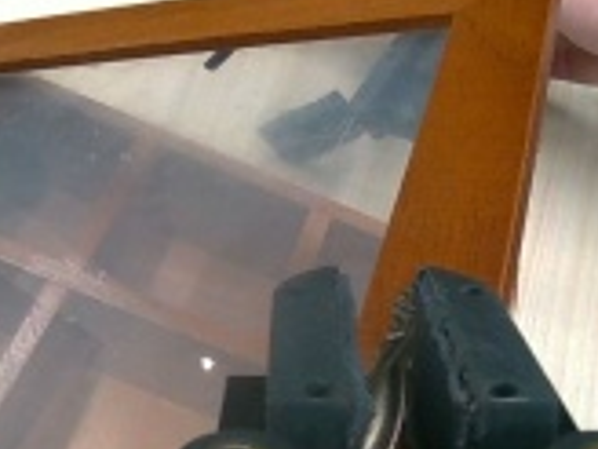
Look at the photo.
Between the surface at [395, 253] and the surface at [348, 206], the one more in the foreground is the surface at [395, 253].
Looking through the camera, the surface at [585, 275] is about 0.367m away.
The surface at [585, 275] and the surface at [253, 198] are 0.221m apart.
The estimated depth of the surface at [311, 410] from the camera is 0.076m.
From where the picture was taken, the surface at [253, 268] is about 0.188m away.
The vector from the surface at [311, 410] to the surface at [348, 206] has a length of 0.115m.
Measured from the camera, the surface at [253, 198] is 0.202m away.
